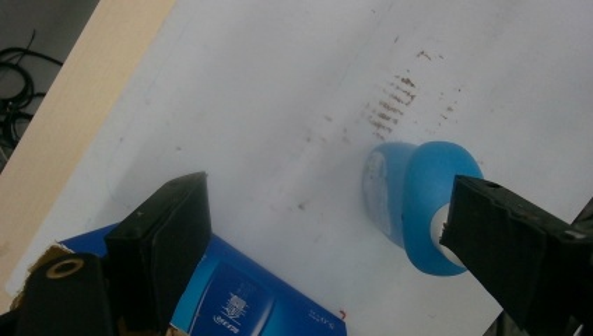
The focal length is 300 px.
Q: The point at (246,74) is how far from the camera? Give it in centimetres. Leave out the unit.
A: 34.0
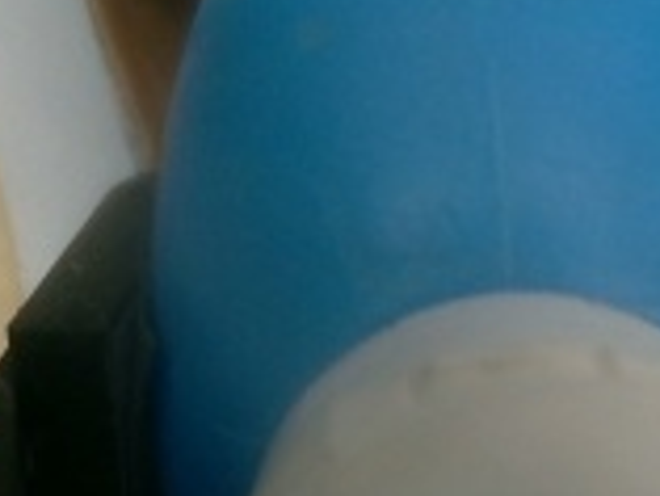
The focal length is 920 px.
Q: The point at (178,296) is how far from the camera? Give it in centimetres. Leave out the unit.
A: 8.0
